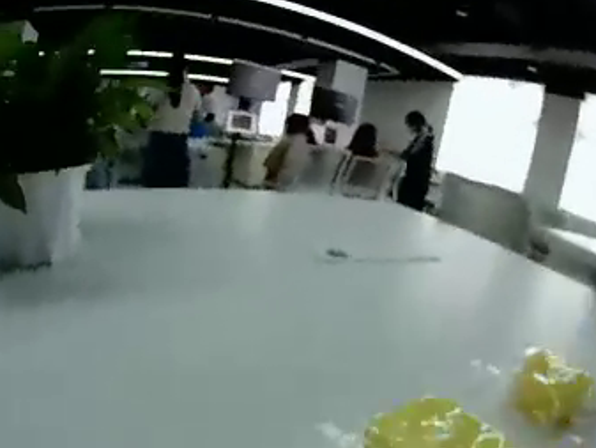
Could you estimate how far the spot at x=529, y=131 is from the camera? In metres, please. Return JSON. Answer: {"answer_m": 4.212}
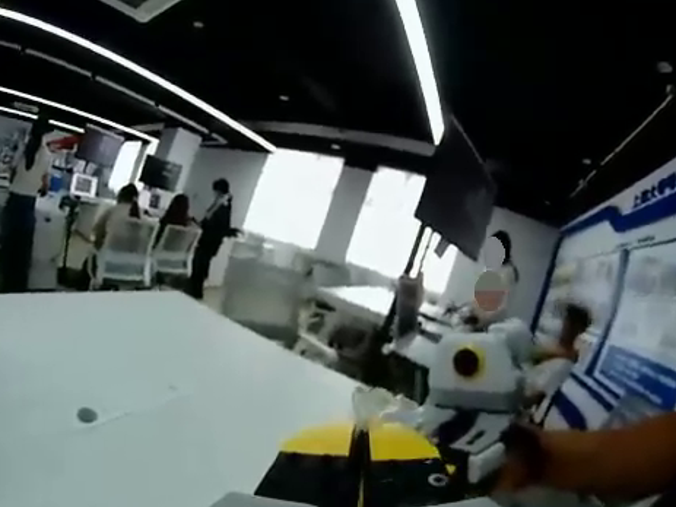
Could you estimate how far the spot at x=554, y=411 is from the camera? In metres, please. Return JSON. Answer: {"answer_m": 1.865}
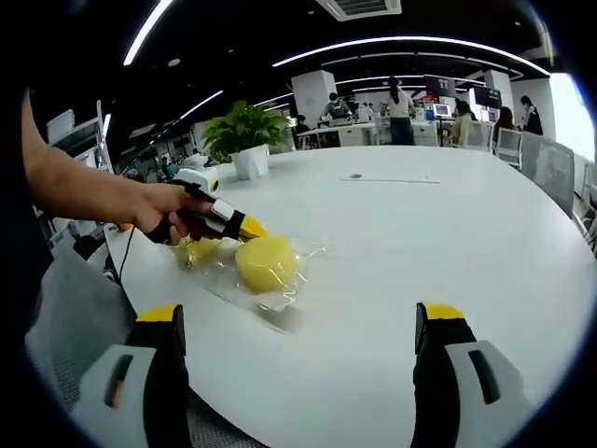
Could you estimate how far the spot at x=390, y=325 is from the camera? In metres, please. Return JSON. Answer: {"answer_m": 0.159}
